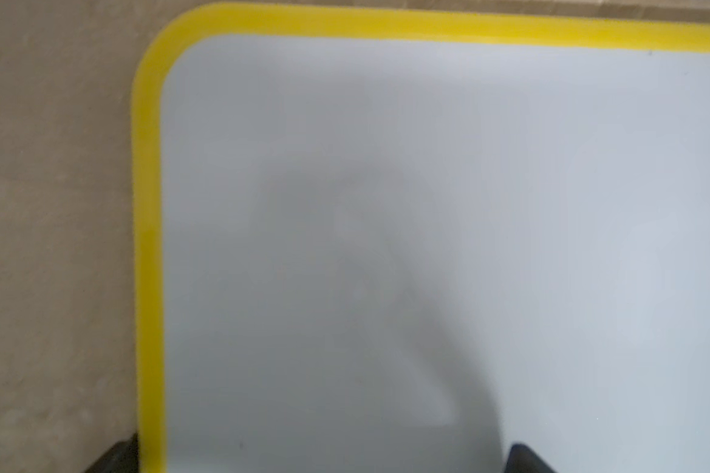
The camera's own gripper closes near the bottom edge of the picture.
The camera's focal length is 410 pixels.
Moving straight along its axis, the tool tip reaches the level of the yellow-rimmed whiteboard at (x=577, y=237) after 14 millimeters.
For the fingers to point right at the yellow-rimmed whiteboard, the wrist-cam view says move up.
